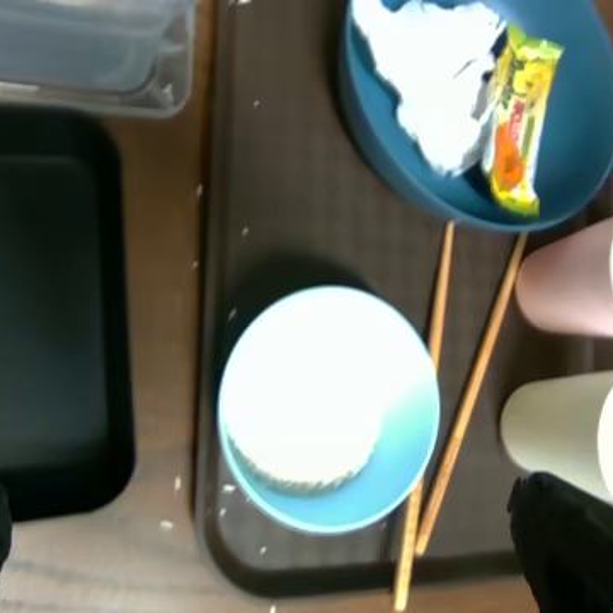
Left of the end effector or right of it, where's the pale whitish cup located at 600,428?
right
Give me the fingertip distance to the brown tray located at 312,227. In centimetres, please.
around 25.3 cm
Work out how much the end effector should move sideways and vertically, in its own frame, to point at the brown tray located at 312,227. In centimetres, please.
right by 3.3 cm, down by 3.1 cm
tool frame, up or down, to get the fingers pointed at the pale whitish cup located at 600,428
down
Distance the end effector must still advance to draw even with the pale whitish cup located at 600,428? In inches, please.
around 6.0 in
